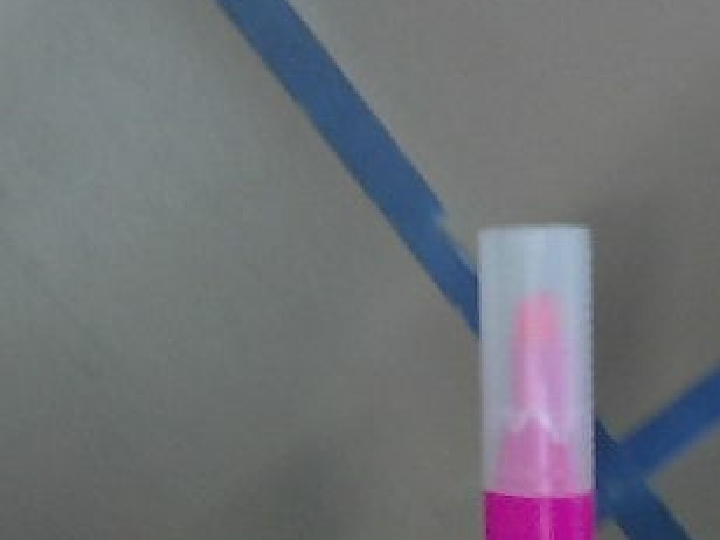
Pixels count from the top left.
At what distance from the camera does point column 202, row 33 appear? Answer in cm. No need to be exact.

20 centimeters

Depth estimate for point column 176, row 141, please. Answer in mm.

200 millimeters

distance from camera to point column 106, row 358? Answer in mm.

202 millimeters

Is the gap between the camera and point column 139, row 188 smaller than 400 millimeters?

Yes

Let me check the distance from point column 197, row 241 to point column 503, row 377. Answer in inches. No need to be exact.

3 inches

